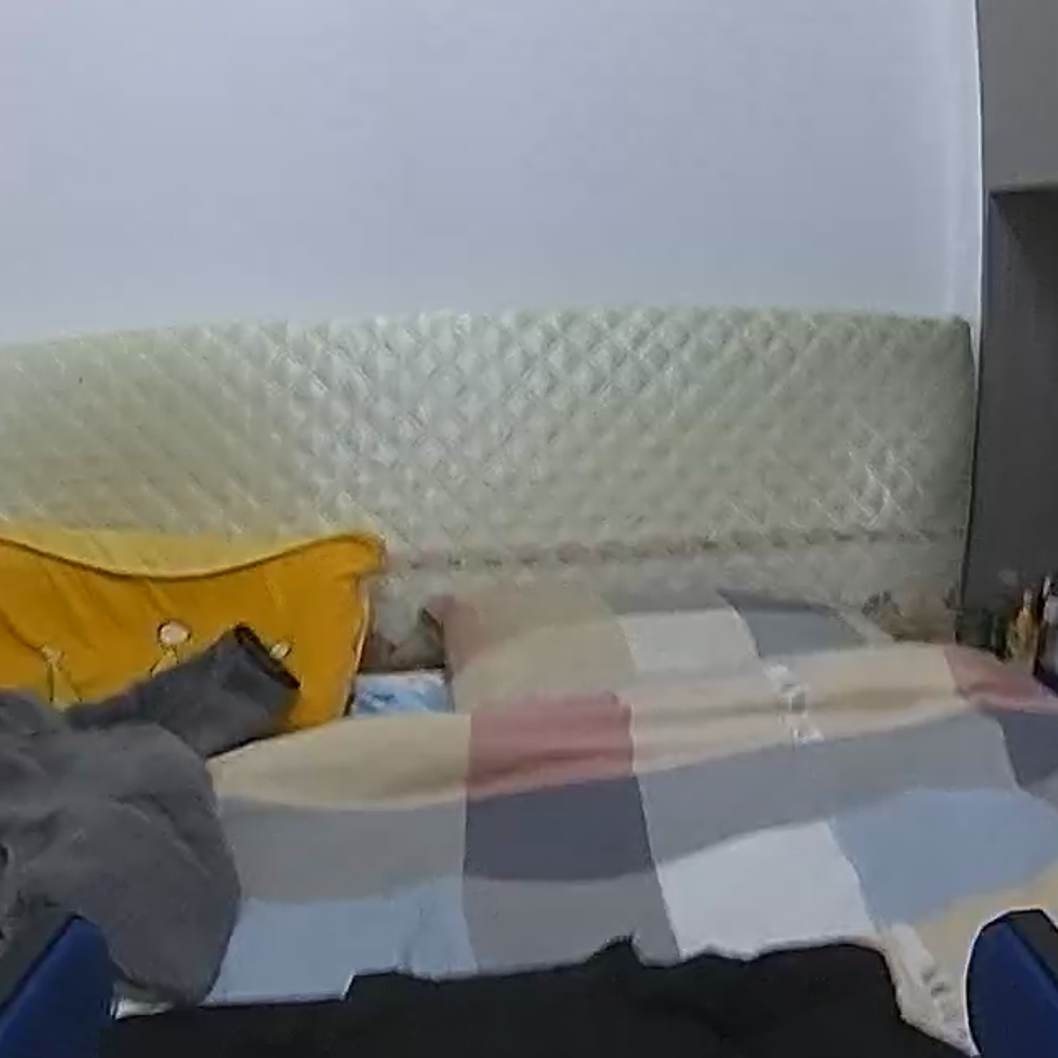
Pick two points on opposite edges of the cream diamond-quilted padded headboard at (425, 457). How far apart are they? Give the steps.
Physical size: about 38.6 cm
Edges: (419, 315), (431, 578)
Size in pixels = sqrt((431 - 419)^2 + (578 - 315)^2) = 263 px
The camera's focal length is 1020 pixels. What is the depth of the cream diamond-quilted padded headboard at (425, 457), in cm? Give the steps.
Distance = focal length * physical size / size in pixels = 1020 * 38.6 / 263 = 149.7 cm
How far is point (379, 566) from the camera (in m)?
1.41
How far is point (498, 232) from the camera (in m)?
1.46
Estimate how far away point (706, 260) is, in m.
1.51
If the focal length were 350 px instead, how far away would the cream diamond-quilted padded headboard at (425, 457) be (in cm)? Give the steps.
Distance = focal length * physical size / size in pixels = 350 * 38.6 / 263 = 51.4 cm
